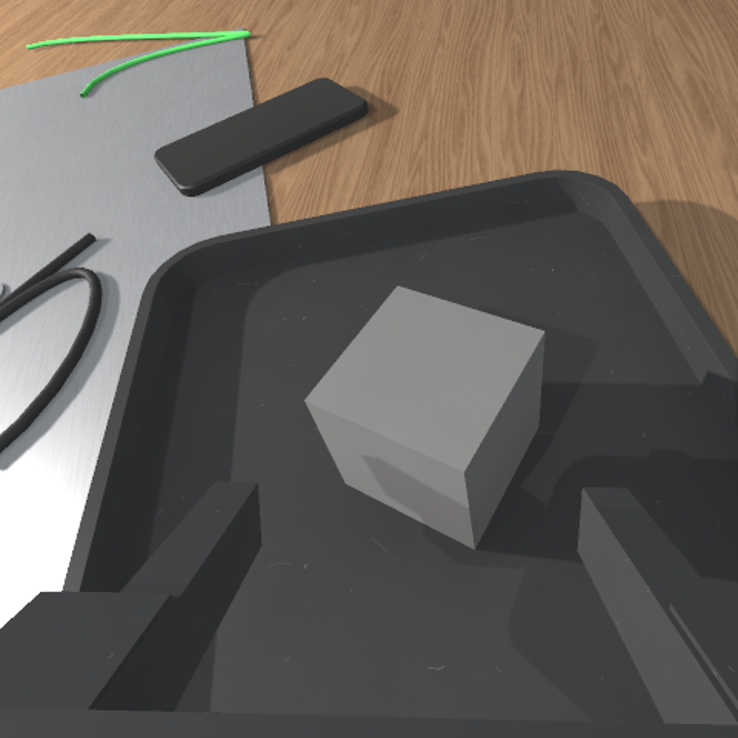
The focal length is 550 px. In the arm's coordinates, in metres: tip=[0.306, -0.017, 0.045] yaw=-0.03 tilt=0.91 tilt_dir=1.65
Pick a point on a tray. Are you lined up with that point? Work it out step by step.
Tray: at (400, 581)
Spot straight below the gripper: (445, 599)
Error right in the picture ~ -0.014 m
Error up in the picture ~ 0.006 m
Picture right, in the arm's axes = (cos(yaw), sin(yaw)) = (cos(-0.03), sin(-0.03)) = (1.000, -0.030)
Picture up, in the arm's axes = (-sin(yaw), cos(yaw)) = (0.030, 1.000)
Move = error right * picture right + error up * picture up = -0.014 * (1.000, -0.030) + 0.006 * (0.030, 1.000) = (-0.014, 0.006) m
Goal = tip + move = (0.306, -0.017) + (-0.014, 0.006) = (0.292, -0.011) m
Distance to move = sqrt((-0.014)**2 + 0.006**2) = 0.015 m
Lined up (within 0.02 m)? 0.015 < 0.02, so yes
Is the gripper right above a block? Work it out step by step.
Block: at (432, 409)
Spot straight below the gripper: (445, 599)
Error right in the picture ~ 0.002 m
Error up in the picture ~ 0.035 m
Picture right, in the arm's axes = (cos(yaw), sin(yaw)) = (cos(-0.03), sin(-0.03)) = (1.000, -0.030)
Picture up, in the arm's axes = (-sin(yaw), cos(yaw)) = (0.030, 1.000)
Move = error right * picture right + error up * picture up = 0.002 * (1.000, -0.030) + 0.035 * (0.030, 1.000) = (0.003, 0.035) m
Goal = tip + move = (0.306, -0.017) + (0.003, 0.035) = (0.309, 0.018) m
Distance to move = sqrt(0.003**2 + 0.035**2) = 0.035 m
Lined up (within 0.02 m)? 0.035 >= 0.02, so no
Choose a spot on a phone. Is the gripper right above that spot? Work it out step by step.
Phone: at (259, 136)
Spot straight below the gripper: (445, 599)
Error right in the picture ~ -0.120 m
Error up in the picture ~ 0.301 m
Picture right, in the arm's axes = (cos(yaw), sin(yaw)) = (cos(-0.03), sin(-0.03)) = (1.000, -0.030)
Picture up, in the arm's axes = (-sin(yaw), cos(yaw)) = (0.030, 1.000)
Move = error right * picture right + error up * picture up = -0.120 * (1.000, -0.030) + 0.301 * (0.030, 1.000) = (-0.111, 0.305) m
Goal = tip + move = (0.306, -0.017) + (-0.111, 0.305) = (0.195, 0.288) m
Distance to move = sqrt((-0.111)**2 + 0.305**2) = 0.325 m
Lined up (within 0.02 m)? 0.325 >= 0.02, so no
